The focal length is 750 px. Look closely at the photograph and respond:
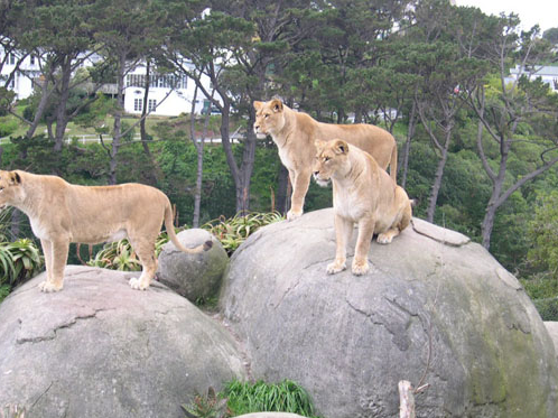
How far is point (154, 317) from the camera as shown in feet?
34.3

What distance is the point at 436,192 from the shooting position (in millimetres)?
33816

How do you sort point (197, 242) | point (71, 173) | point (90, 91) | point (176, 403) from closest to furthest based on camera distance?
point (176, 403)
point (197, 242)
point (71, 173)
point (90, 91)

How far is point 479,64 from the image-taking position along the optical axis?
109 feet

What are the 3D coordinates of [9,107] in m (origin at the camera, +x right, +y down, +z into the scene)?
(-12.53, -4.74, 34.59)

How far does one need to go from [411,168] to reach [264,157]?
8.30 meters

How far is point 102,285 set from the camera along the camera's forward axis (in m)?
10.9

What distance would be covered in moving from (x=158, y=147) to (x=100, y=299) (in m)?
33.3

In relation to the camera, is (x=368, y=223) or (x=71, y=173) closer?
(x=368, y=223)

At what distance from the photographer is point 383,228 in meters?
10.8

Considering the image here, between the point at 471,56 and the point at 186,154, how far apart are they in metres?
16.5

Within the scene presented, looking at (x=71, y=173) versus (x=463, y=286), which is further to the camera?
(x=71, y=173)

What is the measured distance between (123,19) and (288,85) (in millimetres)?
7684

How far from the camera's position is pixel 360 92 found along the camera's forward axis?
34.1m

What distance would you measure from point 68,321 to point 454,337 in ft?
16.9

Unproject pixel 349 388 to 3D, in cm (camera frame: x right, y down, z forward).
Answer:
(91, 234, 987)

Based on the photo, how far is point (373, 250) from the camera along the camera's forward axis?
1076 centimetres

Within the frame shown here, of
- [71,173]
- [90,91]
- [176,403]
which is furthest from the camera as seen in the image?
[90,91]

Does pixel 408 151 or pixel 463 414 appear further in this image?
pixel 408 151

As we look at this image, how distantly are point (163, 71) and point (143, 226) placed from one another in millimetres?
26239

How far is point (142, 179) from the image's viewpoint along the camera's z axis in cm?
3475

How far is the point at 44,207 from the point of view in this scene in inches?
389

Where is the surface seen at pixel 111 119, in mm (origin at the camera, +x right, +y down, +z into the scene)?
(-10946, -5860, 48867)
